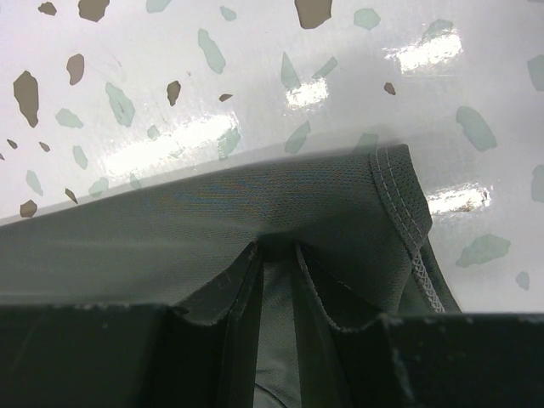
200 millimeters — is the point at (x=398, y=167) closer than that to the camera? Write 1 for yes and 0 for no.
1
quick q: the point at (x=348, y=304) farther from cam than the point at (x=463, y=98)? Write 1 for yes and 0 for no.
0
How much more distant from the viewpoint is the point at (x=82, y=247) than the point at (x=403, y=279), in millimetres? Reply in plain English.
How much farther the point at (x=82, y=247) is than the point at (x=403, y=279) from the camera: 36 millimeters.
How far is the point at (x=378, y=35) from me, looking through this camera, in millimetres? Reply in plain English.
The distance from the camera to the point at (x=378, y=35) is 119 millimeters.
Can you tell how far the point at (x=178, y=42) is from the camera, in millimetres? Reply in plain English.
The point at (x=178, y=42) lies at roughly 135 millimeters from the camera.
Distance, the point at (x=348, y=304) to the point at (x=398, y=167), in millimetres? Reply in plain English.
The point at (x=398, y=167) lies at a distance from the point at (x=348, y=304) of about 68 millimeters.
